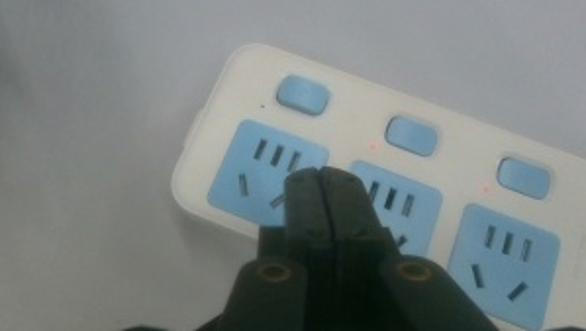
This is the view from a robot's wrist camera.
Distance of the point at (x=81, y=251) relative to the point at (x=453, y=226)? [cm]
=> approximately 14.3 cm
From where this photo was taken, how far away is the point at (x=553, y=324)? [cm]
=> approximately 14.0 cm
what is distance of the point at (x=534, y=271) to the camera
[cm]
=> approximately 14.4 cm
Can you tell me whether the point at (x=196, y=26) or the point at (x=453, y=226) is closer to the camera?
=> the point at (x=453, y=226)
Estimate depth: the point at (x=42, y=271). [cm]
=> approximately 16.6 cm
The point at (x=4, y=93) from the point at (x=534, y=271), distance? [cm]
=> approximately 22.3 cm
